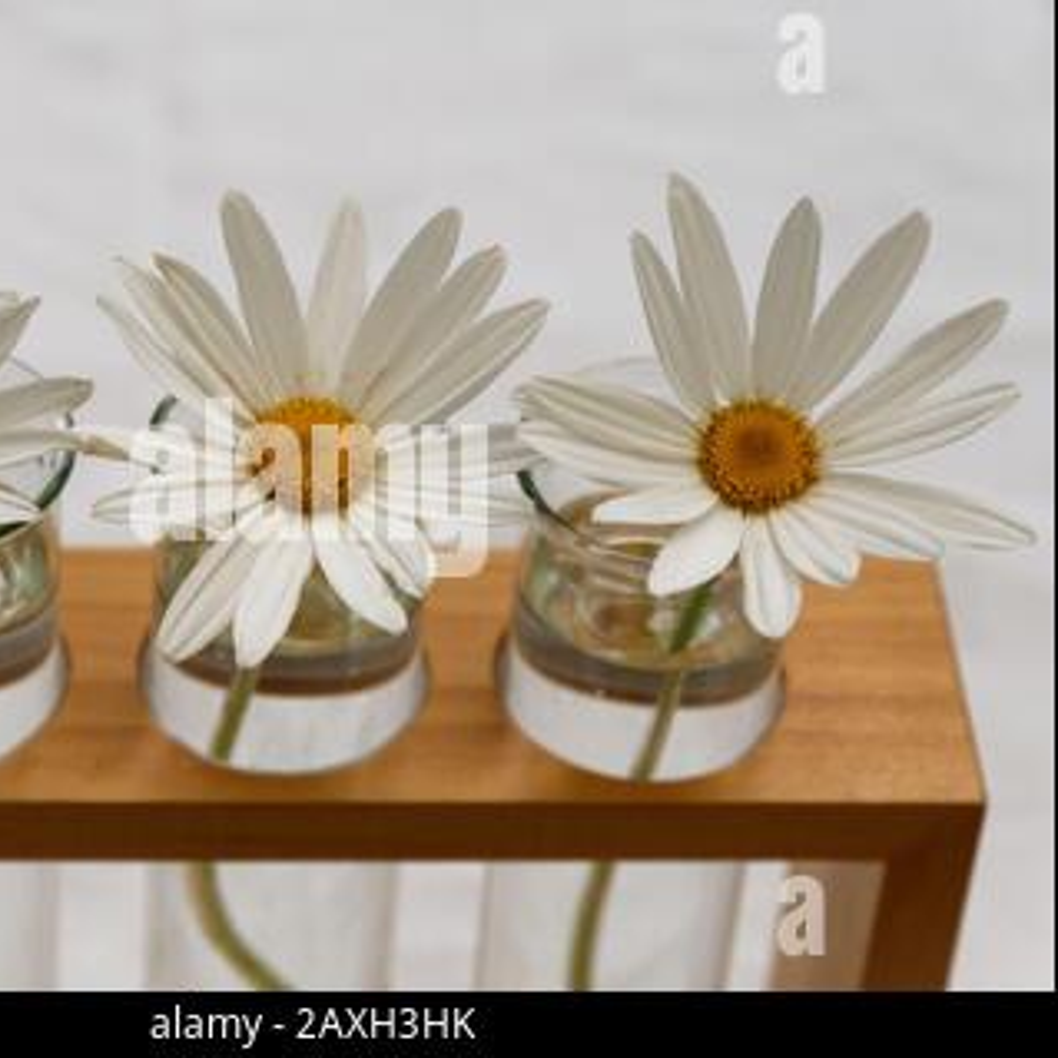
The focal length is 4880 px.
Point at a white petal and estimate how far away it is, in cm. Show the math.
Pixel: (711, 290)
Endpoints: (681, 177), (737, 396)
Size in the image = √((737 - 681)² + (396 - 177)²) = 226 px
Real size ≈ 2.7 cm
Depth = focal length · real size / size in the image = 4880 · 2.7 / 226 = 58.3 cm
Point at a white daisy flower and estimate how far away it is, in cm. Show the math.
Pixel: (777, 416)
Endpoints: (525, 409), (1003, 409)
Size in the image = 1003 - 525 = 478 px
Real size ≈ 5.7 cm
Depth = focal length · real size / size in the image = 4880 · 5.7 / 478 = 58.2 cm
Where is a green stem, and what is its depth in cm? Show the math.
Pixel: (635, 774)
Endpoints: (572, 990), (708, 582)
Size in the image = √((708 - 572)² + (990 - 582)²) = 430 px
Real size ≈ 5.8 cm
Depth = focal length · real size / size in the image = 4880 · 5.8 / 430 = 65.8 cm
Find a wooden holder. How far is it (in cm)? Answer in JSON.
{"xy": [406, 800], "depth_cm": 63.1}
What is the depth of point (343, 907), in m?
0.663
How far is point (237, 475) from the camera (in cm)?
57.8
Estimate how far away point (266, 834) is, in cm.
63.2
